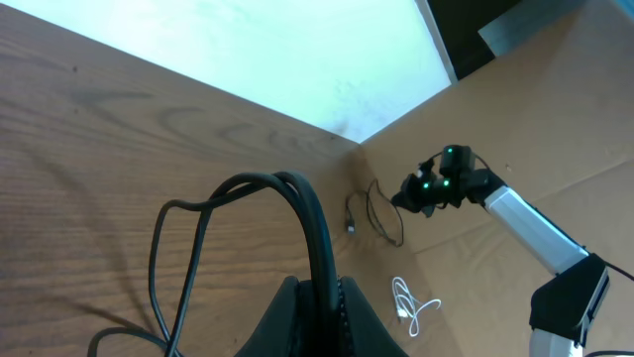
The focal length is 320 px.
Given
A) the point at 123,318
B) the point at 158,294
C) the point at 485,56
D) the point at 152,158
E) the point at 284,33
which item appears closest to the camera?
the point at 123,318

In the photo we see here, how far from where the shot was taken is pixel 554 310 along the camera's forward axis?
17.75 inches

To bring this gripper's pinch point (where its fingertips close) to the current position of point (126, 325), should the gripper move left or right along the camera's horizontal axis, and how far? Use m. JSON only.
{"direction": "left", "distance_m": 0.165}

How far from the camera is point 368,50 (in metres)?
0.66

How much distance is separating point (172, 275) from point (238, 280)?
0.292 ft

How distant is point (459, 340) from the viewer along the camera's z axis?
935 millimetres

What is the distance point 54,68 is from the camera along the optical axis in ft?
1.11

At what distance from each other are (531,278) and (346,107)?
0.68 meters

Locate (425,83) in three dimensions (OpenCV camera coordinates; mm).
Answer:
(305, -272, 921)

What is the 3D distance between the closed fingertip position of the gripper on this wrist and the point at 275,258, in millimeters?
397

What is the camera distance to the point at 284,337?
0.06 m

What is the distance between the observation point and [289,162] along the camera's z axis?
0.67 meters

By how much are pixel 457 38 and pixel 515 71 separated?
0.666ft

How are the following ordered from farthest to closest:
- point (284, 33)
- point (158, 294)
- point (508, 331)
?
point (508, 331) > point (284, 33) > point (158, 294)

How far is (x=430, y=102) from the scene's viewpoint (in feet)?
3.36

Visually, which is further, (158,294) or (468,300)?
(468,300)

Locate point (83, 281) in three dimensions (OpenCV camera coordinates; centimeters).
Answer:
(-19.6, 8.5, 26.4)

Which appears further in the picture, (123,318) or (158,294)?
(158,294)

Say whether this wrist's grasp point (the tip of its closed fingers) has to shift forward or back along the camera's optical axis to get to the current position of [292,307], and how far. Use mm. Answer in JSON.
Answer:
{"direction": "back", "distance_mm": 23}

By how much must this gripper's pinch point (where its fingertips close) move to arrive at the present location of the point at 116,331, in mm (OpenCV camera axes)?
(-168, 94, 170)

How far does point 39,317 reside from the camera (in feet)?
0.76

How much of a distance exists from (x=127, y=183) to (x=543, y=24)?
3.506ft

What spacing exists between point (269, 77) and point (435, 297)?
803mm

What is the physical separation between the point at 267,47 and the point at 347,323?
0.55m

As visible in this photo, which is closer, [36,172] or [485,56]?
[36,172]

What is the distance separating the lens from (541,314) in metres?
0.46

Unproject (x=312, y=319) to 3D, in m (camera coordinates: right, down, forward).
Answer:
(-0.002, 0.035, 0.079)
